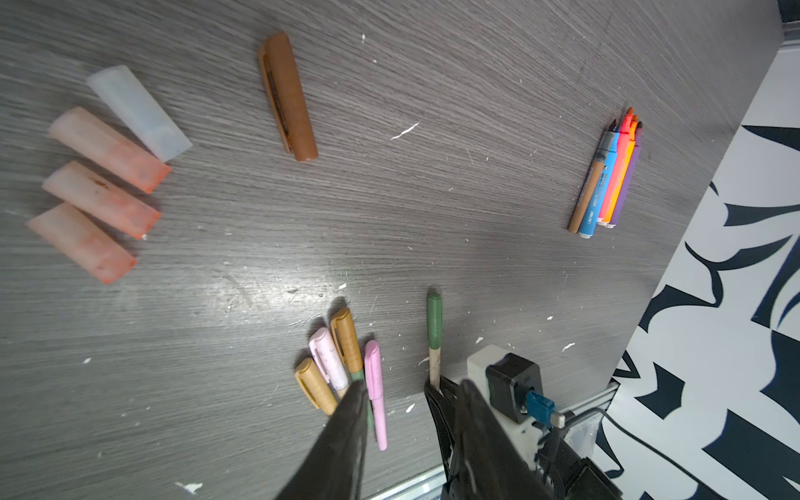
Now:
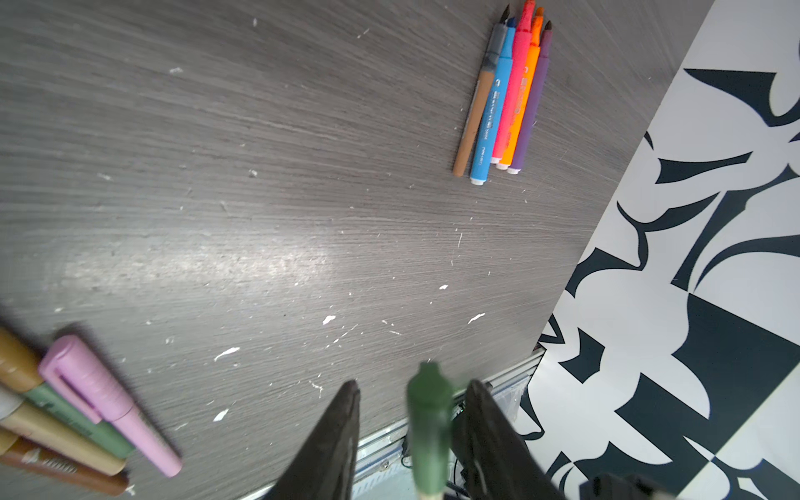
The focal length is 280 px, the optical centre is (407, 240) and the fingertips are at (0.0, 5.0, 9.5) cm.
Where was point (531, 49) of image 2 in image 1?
[629, 143]
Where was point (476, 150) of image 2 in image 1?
[587, 214]
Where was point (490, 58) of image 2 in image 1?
[602, 153]
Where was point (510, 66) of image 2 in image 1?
[615, 157]
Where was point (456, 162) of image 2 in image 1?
[571, 223]
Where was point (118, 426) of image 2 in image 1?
[374, 405]
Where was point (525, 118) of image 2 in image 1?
[622, 188]
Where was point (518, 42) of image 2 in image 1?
[621, 141]
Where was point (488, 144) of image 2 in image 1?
[595, 209]
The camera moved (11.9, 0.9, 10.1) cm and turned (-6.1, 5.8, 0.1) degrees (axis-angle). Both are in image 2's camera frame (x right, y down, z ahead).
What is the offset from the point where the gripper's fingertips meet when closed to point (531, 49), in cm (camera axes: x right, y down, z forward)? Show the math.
In image 1: (629, 143)
Lens distortion: small
Without the rotation = (629, 143) rotated by (6.1, -5.8, -0.1) degrees = (594, 116)
Shift in y = 116 - 49 = 67 px
Pixels from centre = 116 - 240 = -124 px
Depth = (focal length × move down - pixels from centre × move ahead) / shift = (280 × 0.9 - (-124) × 10.1) / 67 = (252 - (-1252.4)) / 67 = 1504.4 / 67 = 22.5 cm
Right of the camera ≈ 10.0 cm
Down from the camera ≈ -14.4 cm
From the fingertips = (right, down, depth) - fingertips = (10.0, -14.4, 22.5) - (0.0, 5.0, 9.5) = (10.0, -19.4, 13.0) cm
Between the fingers? no
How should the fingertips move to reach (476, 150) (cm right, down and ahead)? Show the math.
In image 1: (587, 214)
Lens distortion: small
Without the rotation = (587, 214) rotated by (6.1, -5.8, -0.1) degrees = (552, 186)
Shift in x = 552 - 476 = 76 px
Pixels from centre = 552 - 407 = 145 px
Depth = (focal length × move right - pixels from centre × move ahead) / shift = (280 × 11.9 - 145 × 10.1) / 76 = (3332 - 1464.5) / 76 = 1867.5 / 76 = 24.6 cm
Right of the camera ≈ 6.1 cm
Down from the camera ≈ -7.4 cm
From the fingertips = (right, down, depth) - fingertips = (6.1, -7.4, 24.6) - (0.0, 5.0, 9.5) = (6.1, -12.4, 15.1) cm
Between the fingers? no
